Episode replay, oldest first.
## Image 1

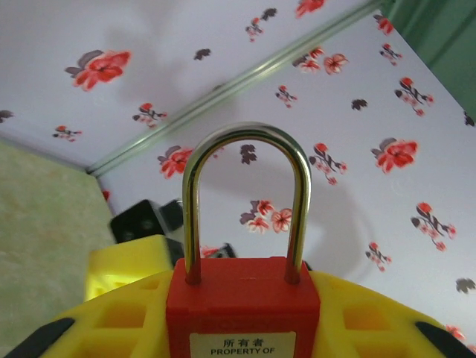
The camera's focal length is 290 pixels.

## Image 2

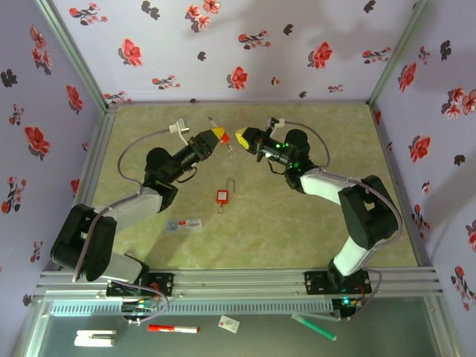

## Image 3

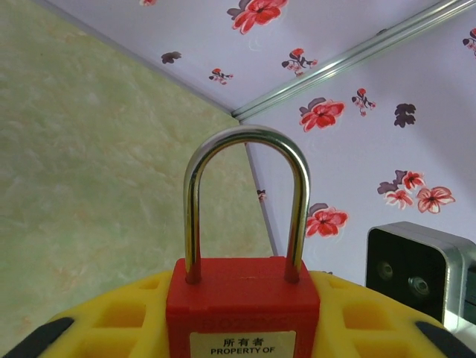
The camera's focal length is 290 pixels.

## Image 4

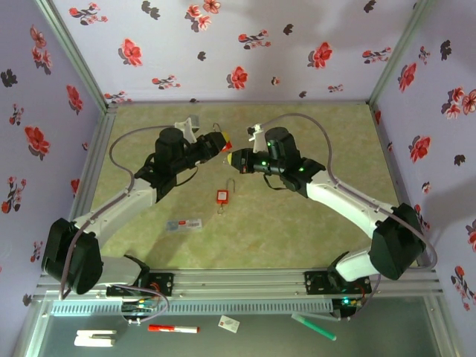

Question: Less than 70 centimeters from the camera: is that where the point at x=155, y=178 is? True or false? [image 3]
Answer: True.

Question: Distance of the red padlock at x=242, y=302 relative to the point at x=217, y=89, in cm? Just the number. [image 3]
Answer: 72.0

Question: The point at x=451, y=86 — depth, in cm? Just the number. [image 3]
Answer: 63.1

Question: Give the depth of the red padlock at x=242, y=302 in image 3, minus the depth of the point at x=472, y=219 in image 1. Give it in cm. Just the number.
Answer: -63.8

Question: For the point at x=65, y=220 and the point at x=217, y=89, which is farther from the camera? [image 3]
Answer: point at x=217, y=89

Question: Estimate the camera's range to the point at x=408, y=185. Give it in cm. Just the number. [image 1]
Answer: 73.9

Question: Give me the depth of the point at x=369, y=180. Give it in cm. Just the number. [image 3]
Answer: 69.3

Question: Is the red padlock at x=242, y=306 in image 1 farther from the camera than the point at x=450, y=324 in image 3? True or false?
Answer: False.

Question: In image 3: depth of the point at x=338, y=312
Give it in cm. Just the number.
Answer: 6.6

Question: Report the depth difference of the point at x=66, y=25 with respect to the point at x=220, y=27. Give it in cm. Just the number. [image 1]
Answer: -17.8

